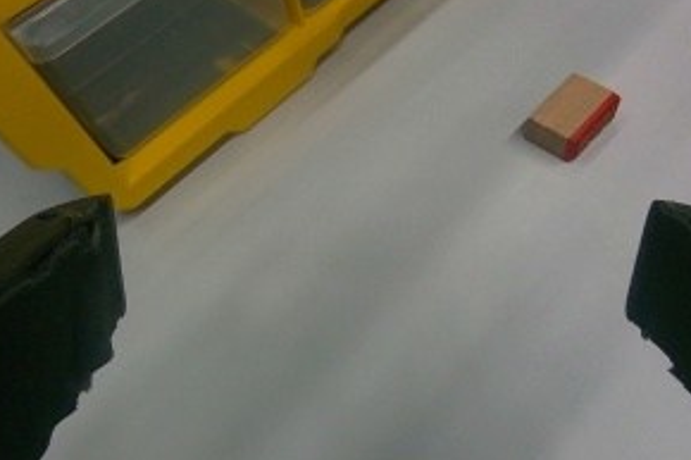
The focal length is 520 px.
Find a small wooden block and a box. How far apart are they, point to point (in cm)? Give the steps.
Small wooden block: at (573, 115), depth: about 22.6 cm
Box: at (148, 29), depth: about 21.1 cm
Difference across the image: about 18.3 cm
Depth difference = 22.6 - 21.1 = 1.5 cm
Straight-line distance = sqrt(difference across the image^2 + depth difference^2) = sqrt(18.3^2 + 1.5^2) = 18.4 cm
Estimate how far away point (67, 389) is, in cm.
7.2
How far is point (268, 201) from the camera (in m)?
0.25
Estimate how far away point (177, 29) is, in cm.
22.1
